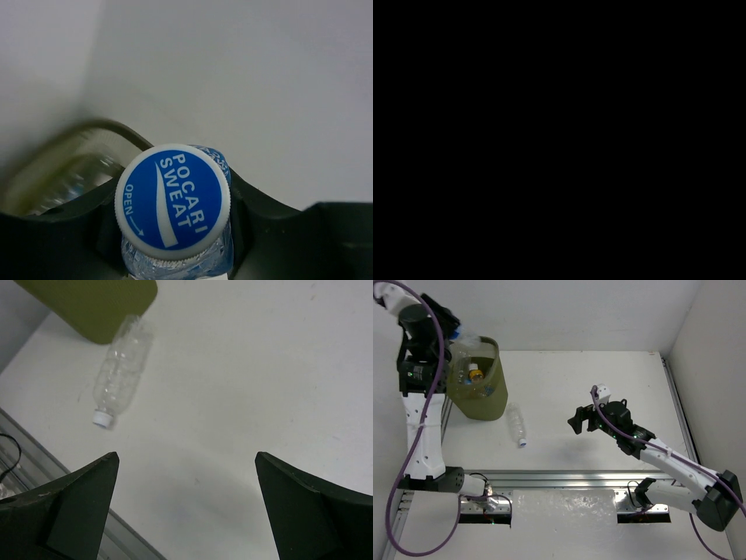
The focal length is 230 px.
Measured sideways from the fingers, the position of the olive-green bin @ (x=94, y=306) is 0.17 metres left.
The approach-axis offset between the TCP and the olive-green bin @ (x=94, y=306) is 0.35 metres.
